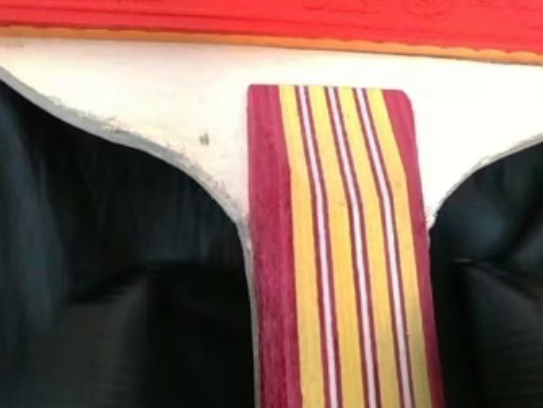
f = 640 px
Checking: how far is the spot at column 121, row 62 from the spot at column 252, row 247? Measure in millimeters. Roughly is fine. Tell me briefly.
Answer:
approx 37 millimeters
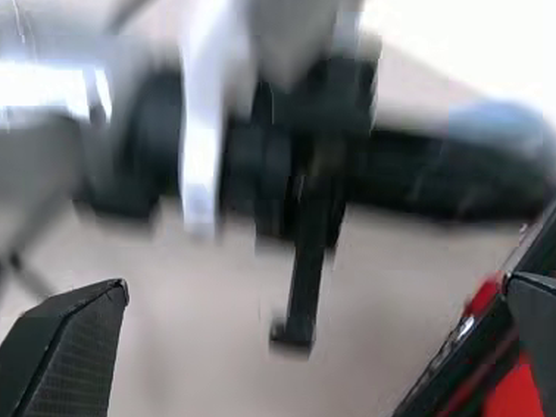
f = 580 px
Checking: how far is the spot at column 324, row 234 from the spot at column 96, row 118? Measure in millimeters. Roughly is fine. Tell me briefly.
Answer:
approx 82 millimeters
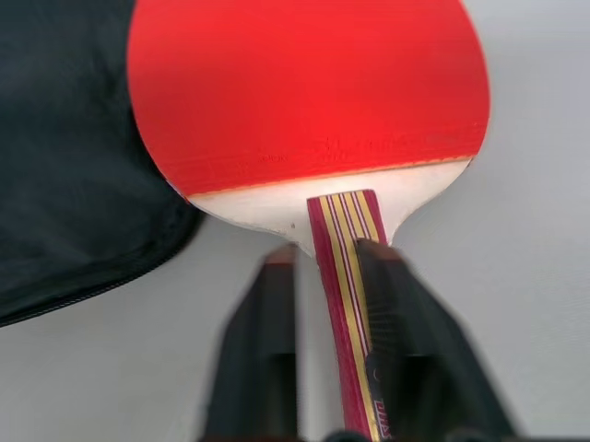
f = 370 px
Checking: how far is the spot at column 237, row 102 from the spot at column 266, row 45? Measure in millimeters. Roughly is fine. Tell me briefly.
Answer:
approx 23 millimeters
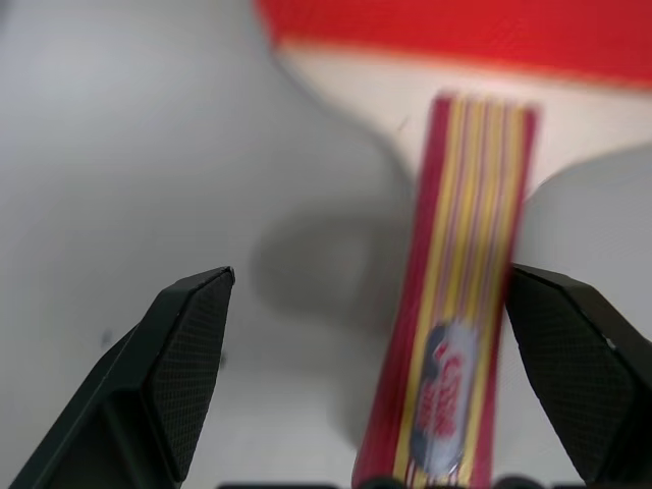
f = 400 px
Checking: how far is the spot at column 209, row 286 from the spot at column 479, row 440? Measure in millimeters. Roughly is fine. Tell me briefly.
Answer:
approx 67 millimeters
